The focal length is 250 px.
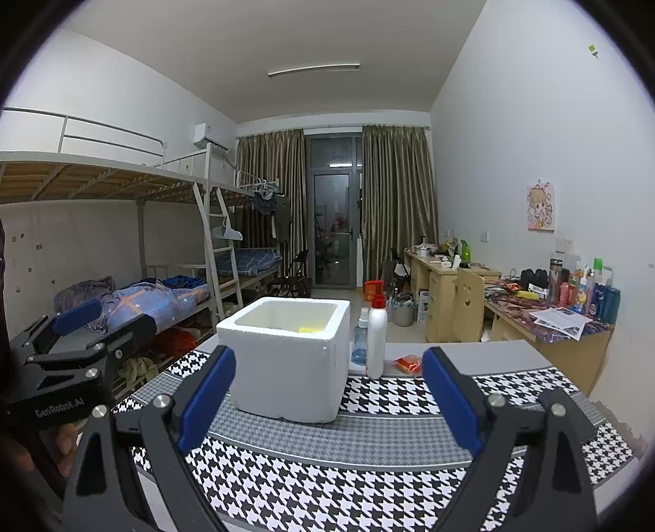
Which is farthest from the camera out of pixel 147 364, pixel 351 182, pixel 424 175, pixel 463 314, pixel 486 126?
pixel 351 182

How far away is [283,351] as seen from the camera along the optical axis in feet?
1.053

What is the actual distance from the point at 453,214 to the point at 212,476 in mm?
3353

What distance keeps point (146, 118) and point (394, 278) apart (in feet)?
12.473

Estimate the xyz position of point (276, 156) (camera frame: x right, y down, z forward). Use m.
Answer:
(-0.851, -2.039, 3.796)

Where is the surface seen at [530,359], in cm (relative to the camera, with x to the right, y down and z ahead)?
(51.1, 20.4, 45.6)

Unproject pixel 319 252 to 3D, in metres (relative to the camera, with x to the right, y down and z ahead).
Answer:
(-0.133, -0.447, 4.221)

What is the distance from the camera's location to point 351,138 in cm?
376.2

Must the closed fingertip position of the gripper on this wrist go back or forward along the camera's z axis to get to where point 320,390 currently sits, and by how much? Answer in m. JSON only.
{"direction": "forward", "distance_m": 0.196}

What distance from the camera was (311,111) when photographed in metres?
3.621

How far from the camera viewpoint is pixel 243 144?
12.667ft

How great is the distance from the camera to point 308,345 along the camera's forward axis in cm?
31.1

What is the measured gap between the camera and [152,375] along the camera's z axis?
135.4cm

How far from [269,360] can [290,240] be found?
3.789m

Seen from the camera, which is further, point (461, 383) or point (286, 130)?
point (286, 130)

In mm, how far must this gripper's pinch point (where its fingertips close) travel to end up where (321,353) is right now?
190

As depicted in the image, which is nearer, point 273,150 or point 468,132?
point 468,132

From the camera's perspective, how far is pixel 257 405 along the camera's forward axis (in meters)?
0.356

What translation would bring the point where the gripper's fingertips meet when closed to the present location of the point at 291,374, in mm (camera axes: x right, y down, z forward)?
(-52, 96, 198)

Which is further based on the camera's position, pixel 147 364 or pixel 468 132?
pixel 468 132

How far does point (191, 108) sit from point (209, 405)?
13.011ft

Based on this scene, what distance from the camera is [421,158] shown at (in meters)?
3.486

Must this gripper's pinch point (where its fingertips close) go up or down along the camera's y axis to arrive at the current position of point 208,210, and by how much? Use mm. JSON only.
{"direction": "up", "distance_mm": 623}

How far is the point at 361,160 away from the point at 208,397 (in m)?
4.247

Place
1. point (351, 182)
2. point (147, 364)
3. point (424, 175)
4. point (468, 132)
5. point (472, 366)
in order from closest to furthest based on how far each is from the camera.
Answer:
point (472, 366) → point (147, 364) → point (468, 132) → point (424, 175) → point (351, 182)

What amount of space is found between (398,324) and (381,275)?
138.1 cm

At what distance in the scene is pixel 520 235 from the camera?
1401 millimetres
